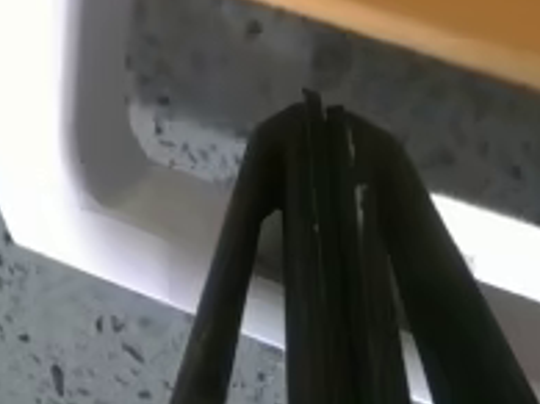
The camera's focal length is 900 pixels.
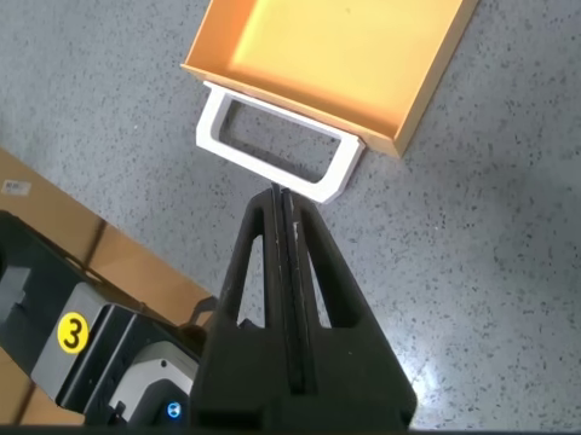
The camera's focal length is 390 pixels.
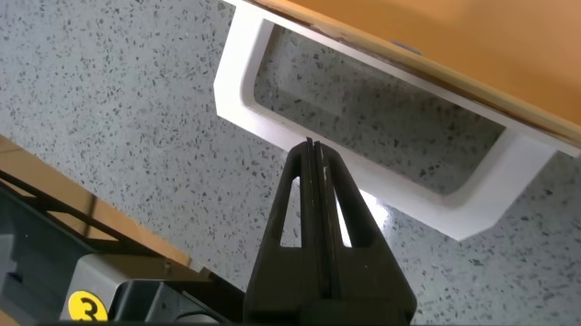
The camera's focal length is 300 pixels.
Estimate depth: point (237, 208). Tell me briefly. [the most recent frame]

Close to 203 mm.

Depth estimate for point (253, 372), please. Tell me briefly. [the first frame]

170 mm from the camera.

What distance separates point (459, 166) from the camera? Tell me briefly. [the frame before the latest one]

Roughly 313 mm from the viewpoint.

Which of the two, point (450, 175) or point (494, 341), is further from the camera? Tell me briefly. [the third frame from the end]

Probably point (450, 175).

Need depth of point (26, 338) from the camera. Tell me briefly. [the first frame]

182 mm or so.

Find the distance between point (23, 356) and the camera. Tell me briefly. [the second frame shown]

466 mm.

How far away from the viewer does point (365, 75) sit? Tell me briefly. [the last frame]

Roughly 161 mm from the viewpoint.

